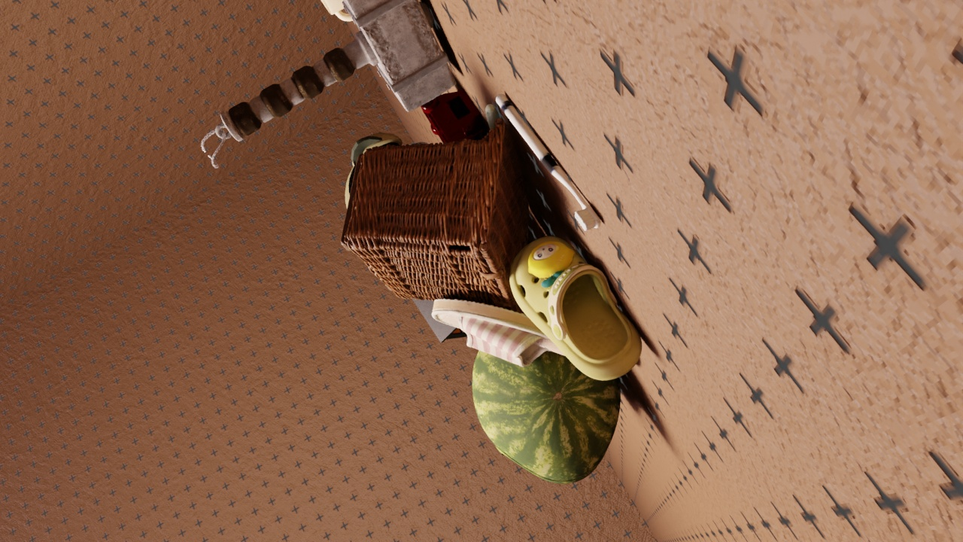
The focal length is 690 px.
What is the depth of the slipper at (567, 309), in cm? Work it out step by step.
Edge pixels: (520, 250), (633, 367)
Actual span parallel to the image plane ≈ 17.2 cm
Apparent span = sqrt((633 - 520)^2 + (367 - 250)^2) = 163 px
Distance from the camera = focal length * actual span / apparent span = 690 * 17.2 / 163 = 72.8 cm
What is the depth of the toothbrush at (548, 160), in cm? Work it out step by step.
Edge pixels: (501, 94), (592, 229)
Actual span parallel to the image plane ≈ 15.2 cm
Apparent span = sqrt((592 - 501)^2 + (229 - 94)^2) = 163 px
Distance from the camera = focal length * actual span / apparent span = 690 * 15.2 / 163 = 64.3 cm
